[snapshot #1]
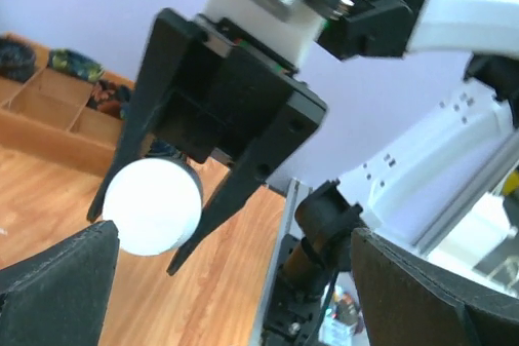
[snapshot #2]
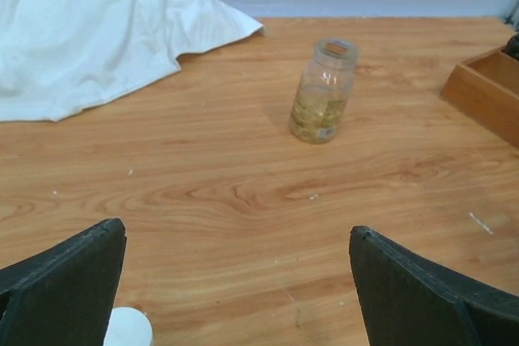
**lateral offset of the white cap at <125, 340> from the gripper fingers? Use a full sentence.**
I need to move sideways to line up with the white cap at <125, 340>, and the move is 6.6cm left.

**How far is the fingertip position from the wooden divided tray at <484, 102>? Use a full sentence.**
Right now, the wooden divided tray at <484, 102> is 44.5cm from the gripper tips.

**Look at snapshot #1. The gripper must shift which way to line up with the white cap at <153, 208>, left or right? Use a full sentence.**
The side of the gripper that the white cap at <153, 208> is on is the left.

